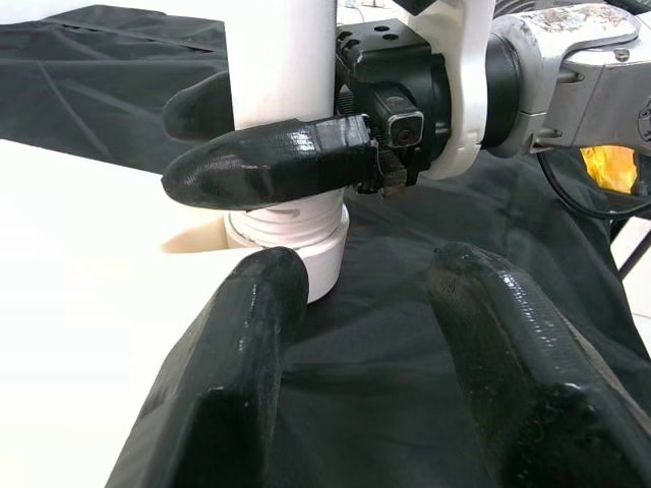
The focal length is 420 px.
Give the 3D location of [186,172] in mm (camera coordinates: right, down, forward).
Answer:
(-47, -24, 138)

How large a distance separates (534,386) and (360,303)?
150 mm

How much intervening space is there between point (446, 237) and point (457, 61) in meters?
0.131

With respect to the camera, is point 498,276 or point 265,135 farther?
point 265,135

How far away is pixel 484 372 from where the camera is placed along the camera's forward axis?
0.069m

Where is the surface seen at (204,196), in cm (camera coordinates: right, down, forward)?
(-4.2, -1.6, 14.0)

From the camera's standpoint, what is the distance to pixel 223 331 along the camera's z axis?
0.206ft

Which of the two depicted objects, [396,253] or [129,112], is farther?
[129,112]

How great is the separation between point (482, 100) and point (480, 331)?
4.06 inches

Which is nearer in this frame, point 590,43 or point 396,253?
point 590,43

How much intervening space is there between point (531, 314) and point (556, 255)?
0.215 meters

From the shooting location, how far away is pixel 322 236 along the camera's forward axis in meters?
0.180

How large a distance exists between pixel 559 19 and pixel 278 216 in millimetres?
132

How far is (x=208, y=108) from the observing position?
6.98 inches

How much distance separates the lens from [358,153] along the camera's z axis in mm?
137

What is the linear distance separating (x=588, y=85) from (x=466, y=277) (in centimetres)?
13.1

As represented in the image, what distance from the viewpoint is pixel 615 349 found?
0.208 metres

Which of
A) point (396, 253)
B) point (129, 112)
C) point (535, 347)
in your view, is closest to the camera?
point (535, 347)

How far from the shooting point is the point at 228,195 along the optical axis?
0.451ft

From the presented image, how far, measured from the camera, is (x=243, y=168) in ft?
0.426

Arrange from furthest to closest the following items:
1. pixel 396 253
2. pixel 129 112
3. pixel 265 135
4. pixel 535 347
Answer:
pixel 129 112 → pixel 396 253 → pixel 265 135 → pixel 535 347

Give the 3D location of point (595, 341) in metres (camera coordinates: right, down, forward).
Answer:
(0.137, 0.049, 0.211)

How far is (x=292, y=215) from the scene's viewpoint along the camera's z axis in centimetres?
16.2
